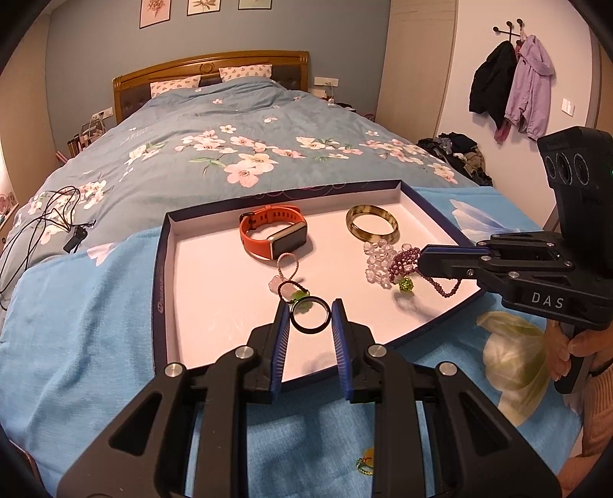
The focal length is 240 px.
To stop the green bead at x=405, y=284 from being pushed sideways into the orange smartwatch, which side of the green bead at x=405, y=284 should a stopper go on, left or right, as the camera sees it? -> left
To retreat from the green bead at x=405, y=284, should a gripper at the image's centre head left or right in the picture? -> left
